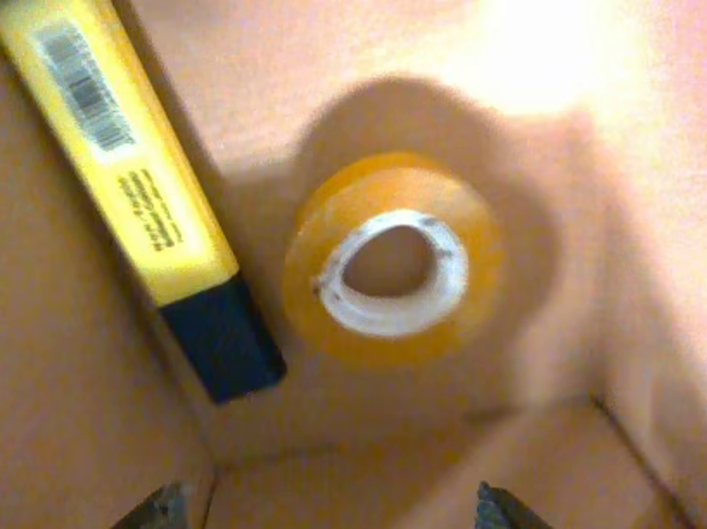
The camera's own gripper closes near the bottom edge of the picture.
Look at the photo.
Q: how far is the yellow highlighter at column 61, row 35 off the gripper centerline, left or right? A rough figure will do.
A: About 0.06 m to the left.
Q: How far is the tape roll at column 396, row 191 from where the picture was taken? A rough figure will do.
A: I'd say 0.14 m.
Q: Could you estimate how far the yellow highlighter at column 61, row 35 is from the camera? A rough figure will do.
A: That's 0.12 m.
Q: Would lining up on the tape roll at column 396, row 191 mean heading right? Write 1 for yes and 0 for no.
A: 1
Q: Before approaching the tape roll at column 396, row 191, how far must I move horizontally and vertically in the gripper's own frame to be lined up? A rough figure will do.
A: Move 0.01 m to the right and 0.04 m up.
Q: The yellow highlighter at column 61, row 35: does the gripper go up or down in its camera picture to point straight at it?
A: Move up in the image.
